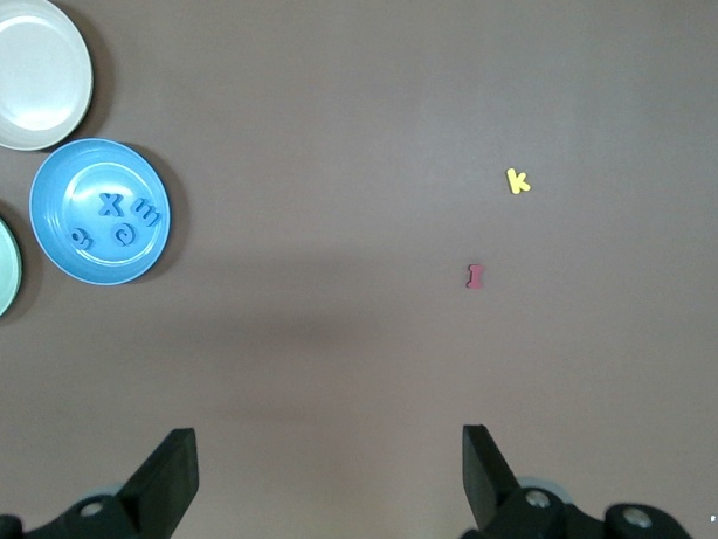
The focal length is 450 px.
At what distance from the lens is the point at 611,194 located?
0.578 metres

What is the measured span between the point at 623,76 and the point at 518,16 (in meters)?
0.150

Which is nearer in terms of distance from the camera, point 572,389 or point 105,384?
point 572,389

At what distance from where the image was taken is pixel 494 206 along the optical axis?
1.940 ft

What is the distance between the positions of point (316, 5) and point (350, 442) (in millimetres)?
595

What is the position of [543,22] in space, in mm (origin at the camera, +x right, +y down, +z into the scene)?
(227, -305, 552)

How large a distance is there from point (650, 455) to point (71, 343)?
849mm

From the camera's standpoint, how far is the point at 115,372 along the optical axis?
2.195ft

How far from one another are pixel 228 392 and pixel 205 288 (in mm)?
157

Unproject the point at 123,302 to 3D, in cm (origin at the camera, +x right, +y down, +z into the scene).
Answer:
(-34.0, 4.7, 65.1)

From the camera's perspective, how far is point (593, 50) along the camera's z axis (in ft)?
1.814

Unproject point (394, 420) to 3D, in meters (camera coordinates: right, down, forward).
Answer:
(0.051, 0.216, 0.647)

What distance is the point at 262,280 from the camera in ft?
2.066

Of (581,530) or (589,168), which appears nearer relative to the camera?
(581,530)

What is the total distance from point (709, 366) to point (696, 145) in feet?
0.962

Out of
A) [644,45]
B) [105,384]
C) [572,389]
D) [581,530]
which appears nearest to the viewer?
[581,530]

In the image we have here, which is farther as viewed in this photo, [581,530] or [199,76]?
[199,76]

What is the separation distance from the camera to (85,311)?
0.658 metres

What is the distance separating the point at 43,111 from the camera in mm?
611

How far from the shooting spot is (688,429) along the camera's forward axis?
61.7 cm

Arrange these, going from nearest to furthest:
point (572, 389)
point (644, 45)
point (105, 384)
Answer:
1. point (644, 45)
2. point (572, 389)
3. point (105, 384)

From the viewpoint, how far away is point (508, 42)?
55.9 cm

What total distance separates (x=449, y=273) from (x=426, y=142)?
175 mm
